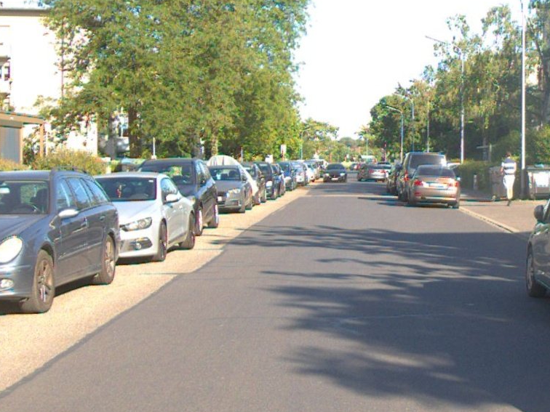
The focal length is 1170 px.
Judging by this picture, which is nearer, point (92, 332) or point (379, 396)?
point (379, 396)

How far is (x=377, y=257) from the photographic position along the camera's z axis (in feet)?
62.8

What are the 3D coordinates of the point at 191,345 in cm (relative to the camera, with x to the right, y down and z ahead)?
(-70, 112, 1007)

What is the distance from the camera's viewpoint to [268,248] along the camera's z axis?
71.0 feet

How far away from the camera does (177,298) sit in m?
13.9

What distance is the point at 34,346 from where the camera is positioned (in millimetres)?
10414

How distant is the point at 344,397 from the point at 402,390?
0.47 metres

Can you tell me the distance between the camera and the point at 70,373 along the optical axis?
8893 millimetres

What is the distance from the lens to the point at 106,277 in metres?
15.4

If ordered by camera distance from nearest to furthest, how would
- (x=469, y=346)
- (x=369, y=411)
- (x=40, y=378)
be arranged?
(x=369, y=411) < (x=40, y=378) < (x=469, y=346)

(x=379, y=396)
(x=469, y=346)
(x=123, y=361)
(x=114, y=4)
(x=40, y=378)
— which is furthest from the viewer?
(x=114, y=4)

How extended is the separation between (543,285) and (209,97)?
5830 centimetres

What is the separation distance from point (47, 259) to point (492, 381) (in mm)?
5973

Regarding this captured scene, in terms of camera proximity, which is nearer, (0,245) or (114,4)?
(0,245)

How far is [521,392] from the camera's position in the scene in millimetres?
8053

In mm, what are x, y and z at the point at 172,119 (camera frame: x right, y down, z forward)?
(-5192, -4219, 60493)

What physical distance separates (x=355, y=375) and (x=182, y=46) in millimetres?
55422

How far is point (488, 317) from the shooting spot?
12033mm

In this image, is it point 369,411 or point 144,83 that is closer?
point 369,411

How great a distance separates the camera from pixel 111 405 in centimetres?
773

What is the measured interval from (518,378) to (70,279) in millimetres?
6469

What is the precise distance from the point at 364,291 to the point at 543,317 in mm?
2929

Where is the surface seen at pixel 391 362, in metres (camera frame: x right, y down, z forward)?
(0.92, 1.18, 9.29)
